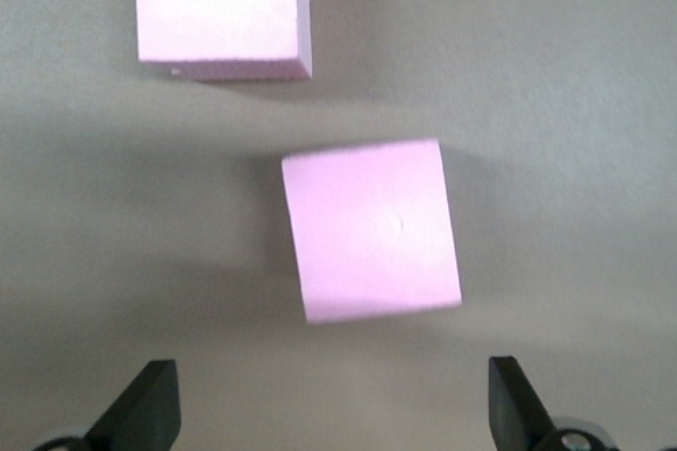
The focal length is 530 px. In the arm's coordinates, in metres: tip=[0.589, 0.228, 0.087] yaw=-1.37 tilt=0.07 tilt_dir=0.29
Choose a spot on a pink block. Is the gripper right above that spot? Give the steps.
Pink block: pixel (371, 221)
Where the gripper would land: (341, 323)
Gap right in the picture: about 0.011 m
Gap up in the picture: about 0.040 m
Picture right, in the arm's axes = (cos(yaw), sin(yaw)) = (cos(-1.37), sin(-1.37)) = (0.199, -0.980)
Picture up, in the arm's axes = (-sin(yaw), cos(yaw)) = (0.980, 0.199)
Move = gap right * picture right + gap up * picture up = 0.011 * (0.199, -0.980) + 0.040 * (0.980, 0.199) = (0.041, -0.003) m
New position = tip + move = (0.589, 0.228) + (0.041, -0.003) = (0.630, 0.225) m
Length of the move = sqrt(0.041^2 + (-0.003)^2) = 0.041 m
Lined up (within 0.02 m)? 0.041 >= 0.02, so no
